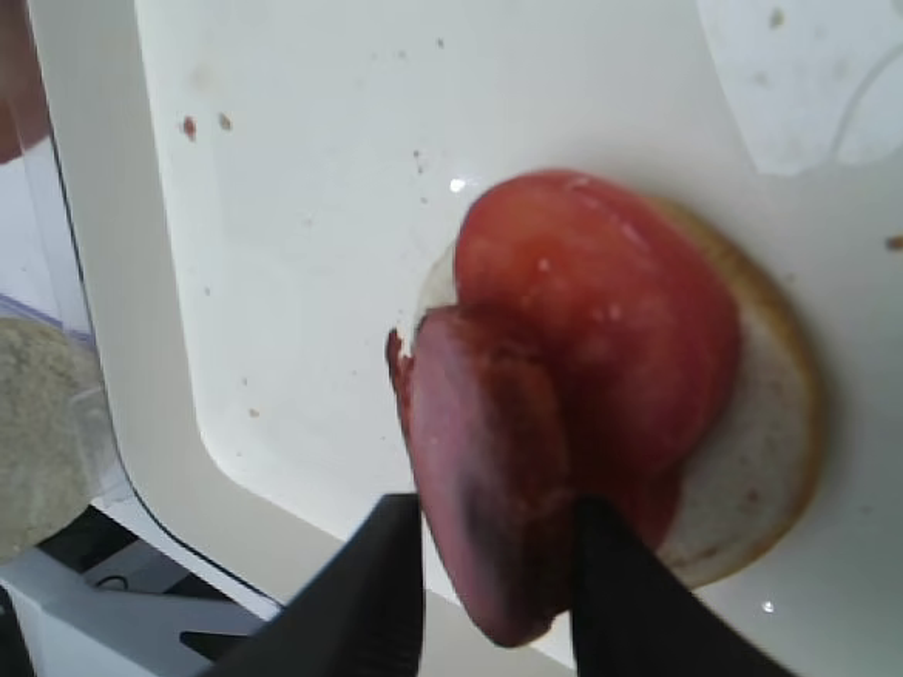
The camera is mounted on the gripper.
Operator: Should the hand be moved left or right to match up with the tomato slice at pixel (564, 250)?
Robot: right
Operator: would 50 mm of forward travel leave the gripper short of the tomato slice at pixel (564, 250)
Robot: no
